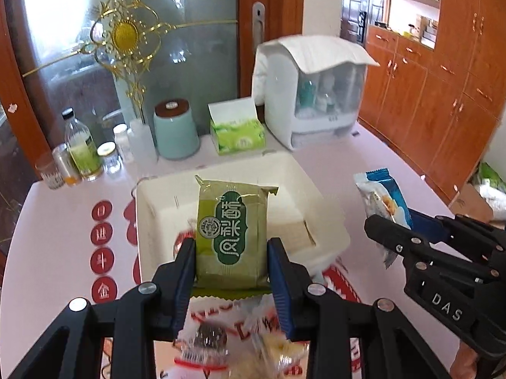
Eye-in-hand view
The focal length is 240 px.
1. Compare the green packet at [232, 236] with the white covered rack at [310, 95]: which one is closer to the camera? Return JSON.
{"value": "green packet"}
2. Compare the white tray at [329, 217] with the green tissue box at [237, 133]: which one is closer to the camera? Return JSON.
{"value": "white tray"}
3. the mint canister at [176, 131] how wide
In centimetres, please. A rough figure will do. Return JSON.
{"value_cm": 10}
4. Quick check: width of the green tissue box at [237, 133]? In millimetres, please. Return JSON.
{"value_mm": 133}
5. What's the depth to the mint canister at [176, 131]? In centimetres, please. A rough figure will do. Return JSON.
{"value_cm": 55}
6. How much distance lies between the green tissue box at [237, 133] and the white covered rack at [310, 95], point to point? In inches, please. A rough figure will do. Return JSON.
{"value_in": 8}
